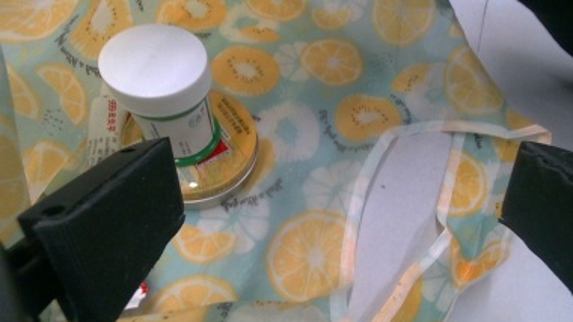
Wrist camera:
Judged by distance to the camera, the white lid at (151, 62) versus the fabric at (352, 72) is closer.
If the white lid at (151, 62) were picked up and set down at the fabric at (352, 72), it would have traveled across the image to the right.
